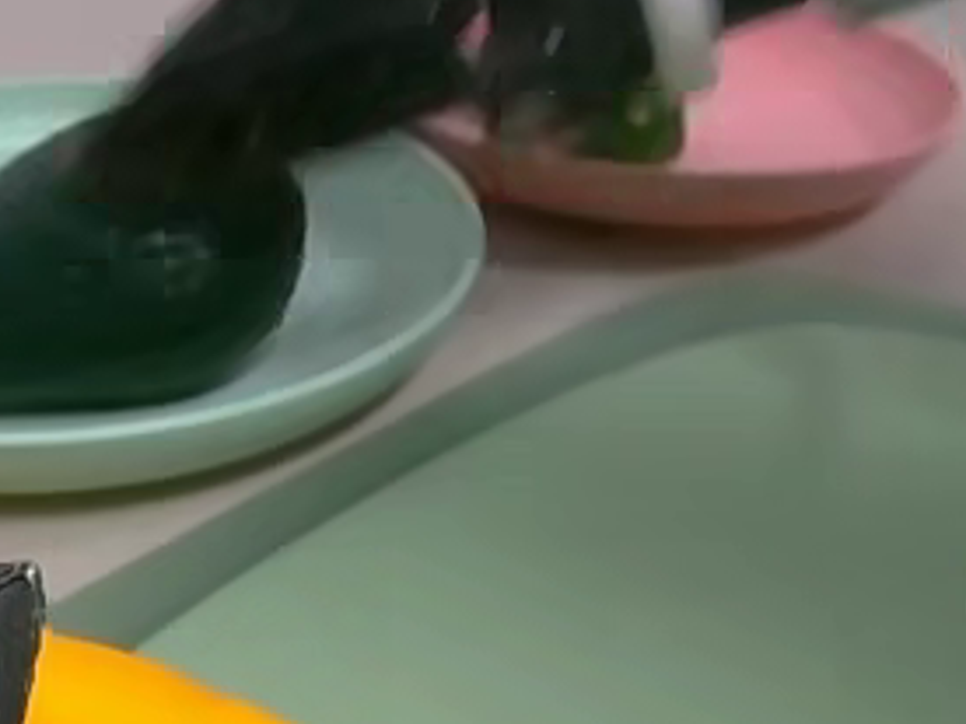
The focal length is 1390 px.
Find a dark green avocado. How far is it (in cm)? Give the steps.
Location: (103, 274)
Edges: (91, 124), (91, 407)
Span in the image = 407 - 124 = 283 px
Actual span ≈ 5.4 cm
Distance from the camera = focal length * actual span / span in the image = 1390 * 5.4 / 283 = 26.5 cm
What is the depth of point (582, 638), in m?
0.22
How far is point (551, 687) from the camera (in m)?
0.21
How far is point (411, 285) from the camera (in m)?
0.30
